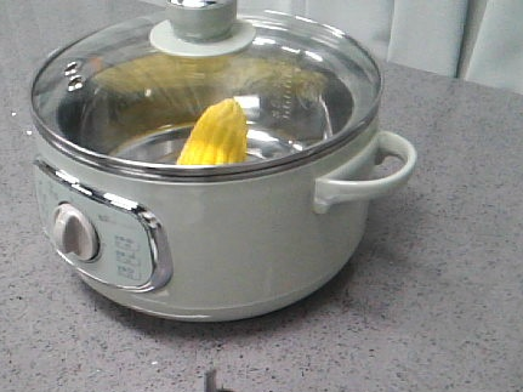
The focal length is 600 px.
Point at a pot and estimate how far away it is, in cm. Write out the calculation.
Location: (227, 242)
Opposite edges: (43, 228), (380, 92)
Apparent size = √((380 - 43)² + (228 - 92)²) = 363 px
Real size ≈ 23.6 cm
Depth = focal length · real size / apparent size = 600 · 23.6 / 363 = 39.0 cm
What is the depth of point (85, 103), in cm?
45.4
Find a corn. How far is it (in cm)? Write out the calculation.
Location: (216, 140)
Opposite edges: (192, 131), (246, 131)
Apparent size = 246 - 192 = 54 px
Real size ≈ 4.3 cm
Depth = focal length · real size / apparent size = 600 · 4.3 / 54 = 47.8 cm
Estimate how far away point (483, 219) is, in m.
0.506
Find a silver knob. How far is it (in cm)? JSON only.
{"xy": [74, 233], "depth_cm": 37.4}
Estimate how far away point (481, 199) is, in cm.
52.6
